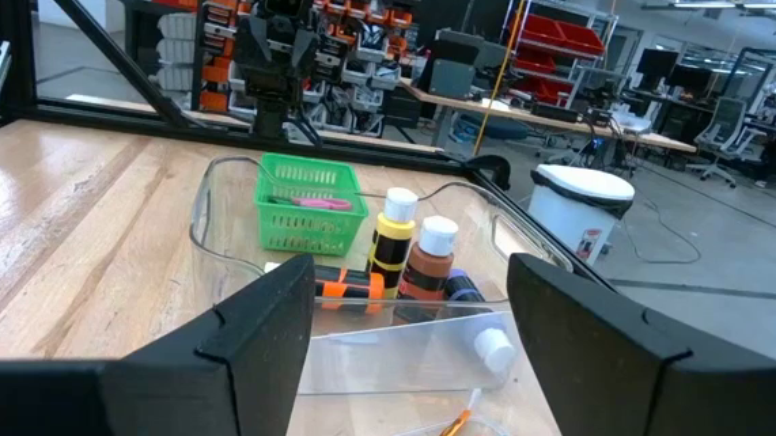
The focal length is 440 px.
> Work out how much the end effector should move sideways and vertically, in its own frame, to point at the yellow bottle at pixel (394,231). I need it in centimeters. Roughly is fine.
Right: 1 cm, then down: 11 cm
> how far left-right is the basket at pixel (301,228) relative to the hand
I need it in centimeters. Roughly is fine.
Left: 8 cm
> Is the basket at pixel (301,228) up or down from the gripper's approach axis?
Down
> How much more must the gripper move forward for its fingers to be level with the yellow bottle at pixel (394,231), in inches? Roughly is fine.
10 in
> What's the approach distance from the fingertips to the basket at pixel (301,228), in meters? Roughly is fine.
0.30 m
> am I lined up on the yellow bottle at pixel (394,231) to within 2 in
No
